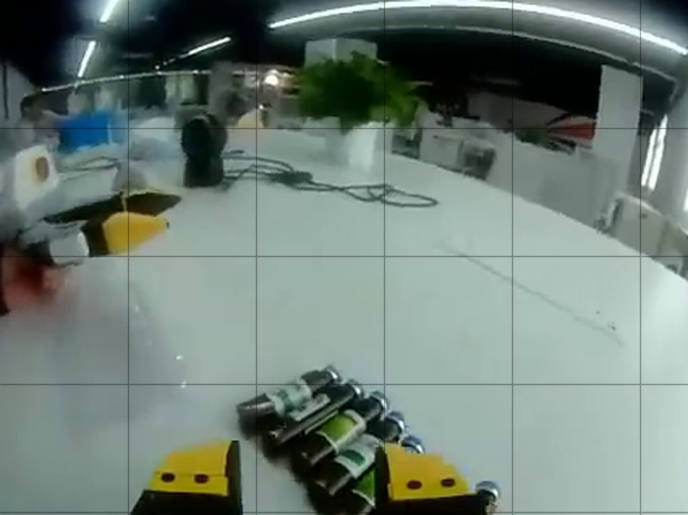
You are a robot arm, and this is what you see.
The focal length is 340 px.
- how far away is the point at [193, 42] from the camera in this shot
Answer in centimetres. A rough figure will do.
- 454 cm.
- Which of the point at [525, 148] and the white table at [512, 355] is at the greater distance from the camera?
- That's the point at [525, 148].
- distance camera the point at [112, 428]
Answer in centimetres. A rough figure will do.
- Looks like 15 cm.
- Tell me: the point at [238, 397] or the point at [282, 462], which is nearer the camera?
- The nearer one is the point at [282, 462].
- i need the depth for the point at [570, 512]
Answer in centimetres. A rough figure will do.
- The camera is 13 cm from the point at [570, 512].
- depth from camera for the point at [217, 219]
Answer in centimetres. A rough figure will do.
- The camera is 47 cm from the point at [217, 219].
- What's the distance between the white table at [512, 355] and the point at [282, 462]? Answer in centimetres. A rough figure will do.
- It comes to 21 cm.
